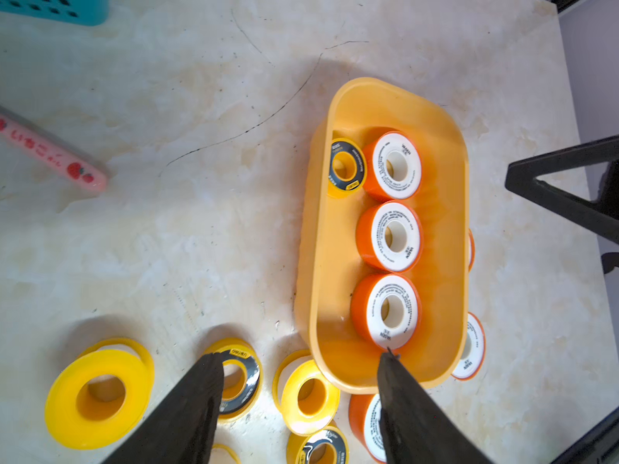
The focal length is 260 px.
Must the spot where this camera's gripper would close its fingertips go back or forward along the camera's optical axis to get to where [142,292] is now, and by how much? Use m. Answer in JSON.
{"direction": "forward", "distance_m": 0.099}

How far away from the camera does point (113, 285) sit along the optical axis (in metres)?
0.19

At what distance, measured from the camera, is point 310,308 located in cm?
18.8

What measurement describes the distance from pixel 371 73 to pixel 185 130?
0.22 m

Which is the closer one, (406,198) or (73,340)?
(73,340)

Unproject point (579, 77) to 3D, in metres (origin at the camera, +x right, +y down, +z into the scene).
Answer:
(0.498, -0.268, 0.504)

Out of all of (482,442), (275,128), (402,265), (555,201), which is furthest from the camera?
(482,442)

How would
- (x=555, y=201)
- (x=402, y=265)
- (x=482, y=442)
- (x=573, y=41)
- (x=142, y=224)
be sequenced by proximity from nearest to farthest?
(x=555, y=201), (x=142, y=224), (x=402, y=265), (x=482, y=442), (x=573, y=41)

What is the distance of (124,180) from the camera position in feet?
0.64

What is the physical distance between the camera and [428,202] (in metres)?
0.29

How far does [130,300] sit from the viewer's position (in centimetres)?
19.2

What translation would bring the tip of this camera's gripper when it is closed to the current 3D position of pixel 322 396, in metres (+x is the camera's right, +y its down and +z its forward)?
(0.017, 0.088, 0.138)

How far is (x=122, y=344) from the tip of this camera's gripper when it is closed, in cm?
16.0

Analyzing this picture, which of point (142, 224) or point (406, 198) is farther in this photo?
point (406, 198)

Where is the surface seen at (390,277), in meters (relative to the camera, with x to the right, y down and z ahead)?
(0.080, 0.042, 0.266)

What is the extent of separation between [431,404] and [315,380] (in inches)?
7.38

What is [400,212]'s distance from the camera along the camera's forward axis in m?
0.28

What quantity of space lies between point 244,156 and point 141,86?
3.82 inches

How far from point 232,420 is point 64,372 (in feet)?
0.39

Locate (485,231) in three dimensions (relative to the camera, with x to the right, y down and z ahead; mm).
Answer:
(240, -2, 372)

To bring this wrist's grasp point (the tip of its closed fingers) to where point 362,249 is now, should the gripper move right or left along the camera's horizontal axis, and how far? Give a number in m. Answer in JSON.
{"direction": "right", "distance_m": 0.059}

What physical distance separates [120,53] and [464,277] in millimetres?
353

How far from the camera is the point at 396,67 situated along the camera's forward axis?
1.058ft

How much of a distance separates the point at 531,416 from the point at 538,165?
1.269 ft

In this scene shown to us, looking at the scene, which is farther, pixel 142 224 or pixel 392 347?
pixel 392 347

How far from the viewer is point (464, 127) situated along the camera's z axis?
1.206 ft

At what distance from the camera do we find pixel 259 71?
24.7 centimetres
